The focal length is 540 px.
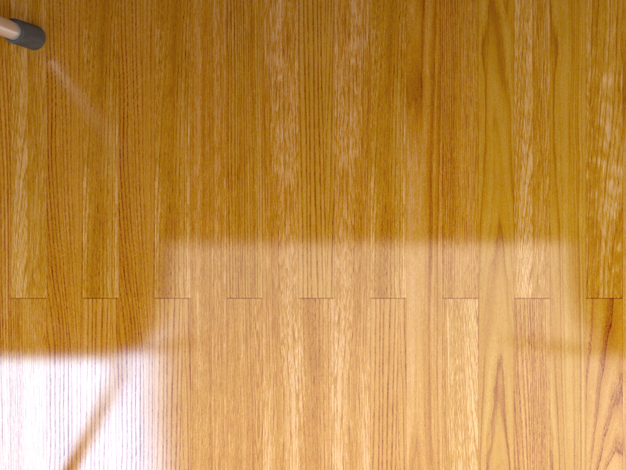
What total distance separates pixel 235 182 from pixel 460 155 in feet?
0.54

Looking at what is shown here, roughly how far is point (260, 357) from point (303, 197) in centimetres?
12

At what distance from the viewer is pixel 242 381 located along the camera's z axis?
1.29 feet

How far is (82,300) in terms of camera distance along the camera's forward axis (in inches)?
15.5

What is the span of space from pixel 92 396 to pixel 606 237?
0.39 meters

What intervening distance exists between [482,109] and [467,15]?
7 centimetres

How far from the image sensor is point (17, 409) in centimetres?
39

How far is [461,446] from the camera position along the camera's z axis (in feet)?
1.29

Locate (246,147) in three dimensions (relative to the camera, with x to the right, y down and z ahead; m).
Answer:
(-0.05, -0.06, 0.39)

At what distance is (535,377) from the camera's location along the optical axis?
39cm

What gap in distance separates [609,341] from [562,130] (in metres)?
0.16

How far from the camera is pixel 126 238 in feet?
1.29

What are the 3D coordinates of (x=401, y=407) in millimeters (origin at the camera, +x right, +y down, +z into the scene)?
(64, 125, 393)

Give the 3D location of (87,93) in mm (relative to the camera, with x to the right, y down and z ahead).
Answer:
(-164, -103, 393)

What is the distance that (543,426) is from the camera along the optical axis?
39 centimetres

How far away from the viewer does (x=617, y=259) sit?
39 cm

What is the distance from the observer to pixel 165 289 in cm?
39

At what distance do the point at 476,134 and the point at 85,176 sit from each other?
28cm
